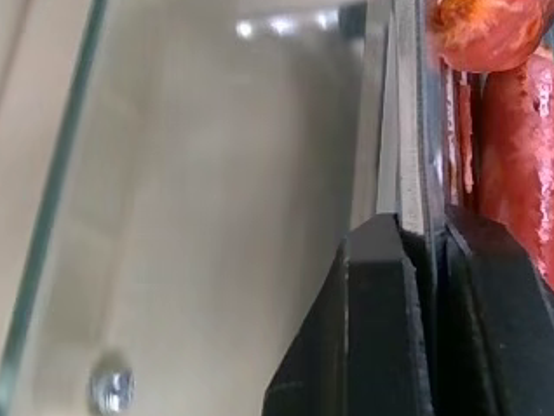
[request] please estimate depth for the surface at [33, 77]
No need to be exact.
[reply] Around 17 centimetres.
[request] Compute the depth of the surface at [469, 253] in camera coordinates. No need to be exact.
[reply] 7 centimetres, roughly.
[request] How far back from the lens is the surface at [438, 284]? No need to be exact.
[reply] Approximately 8 centimetres.
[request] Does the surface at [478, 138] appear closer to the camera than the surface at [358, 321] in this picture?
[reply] No.
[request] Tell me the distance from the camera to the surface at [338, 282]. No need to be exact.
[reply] Maybe 7 centimetres.
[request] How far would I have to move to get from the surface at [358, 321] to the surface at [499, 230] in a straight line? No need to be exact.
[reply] It's about 2 centimetres.
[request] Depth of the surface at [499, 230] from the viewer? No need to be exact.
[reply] Close to 8 centimetres.
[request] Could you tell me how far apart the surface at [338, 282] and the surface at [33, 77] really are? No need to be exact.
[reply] roughly 13 centimetres
